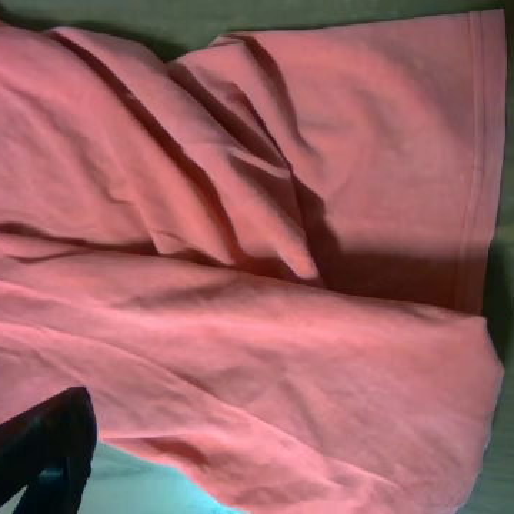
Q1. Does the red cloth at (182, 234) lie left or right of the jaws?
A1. left

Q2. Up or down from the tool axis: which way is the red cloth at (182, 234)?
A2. down

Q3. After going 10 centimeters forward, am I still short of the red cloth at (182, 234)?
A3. yes

